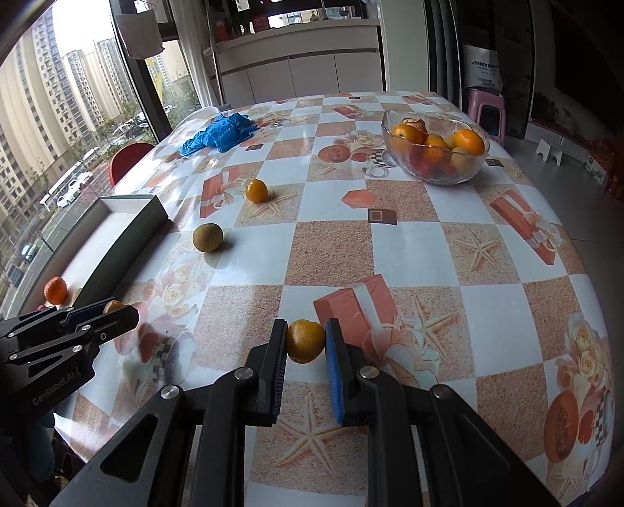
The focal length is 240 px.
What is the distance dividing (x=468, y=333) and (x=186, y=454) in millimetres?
160

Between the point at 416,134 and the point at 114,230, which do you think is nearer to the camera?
the point at 416,134

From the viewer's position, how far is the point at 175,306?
17.4cm

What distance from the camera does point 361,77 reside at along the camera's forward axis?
1.233m

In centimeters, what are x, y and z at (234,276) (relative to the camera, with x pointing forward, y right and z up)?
(18.5, -6.1, -1.8)

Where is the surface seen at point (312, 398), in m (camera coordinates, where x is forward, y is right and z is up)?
(0.119, 0.001, -0.081)

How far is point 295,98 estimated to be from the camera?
21.17 inches

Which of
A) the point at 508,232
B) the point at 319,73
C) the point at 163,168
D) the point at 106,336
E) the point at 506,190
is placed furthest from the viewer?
the point at 319,73

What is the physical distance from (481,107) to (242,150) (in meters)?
1.600

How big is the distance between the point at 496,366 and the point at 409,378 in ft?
0.200

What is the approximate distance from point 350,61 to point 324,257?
1560mm

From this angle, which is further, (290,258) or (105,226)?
(105,226)

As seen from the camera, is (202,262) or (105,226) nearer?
(202,262)

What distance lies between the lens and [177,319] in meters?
0.166

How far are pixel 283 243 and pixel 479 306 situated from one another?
159 mm

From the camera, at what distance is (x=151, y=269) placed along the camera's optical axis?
20.7 centimetres

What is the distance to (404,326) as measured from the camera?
0.458 ft

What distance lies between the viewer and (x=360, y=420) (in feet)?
0.198

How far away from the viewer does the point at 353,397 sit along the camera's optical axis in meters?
0.066

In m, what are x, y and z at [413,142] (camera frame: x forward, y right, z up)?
(0.212, 0.102, 0.112)

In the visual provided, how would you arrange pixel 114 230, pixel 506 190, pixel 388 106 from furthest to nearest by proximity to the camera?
1. pixel 388 106
2. pixel 114 230
3. pixel 506 190

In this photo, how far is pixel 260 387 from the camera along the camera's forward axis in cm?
6.8

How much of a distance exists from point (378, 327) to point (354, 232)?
83 millimetres
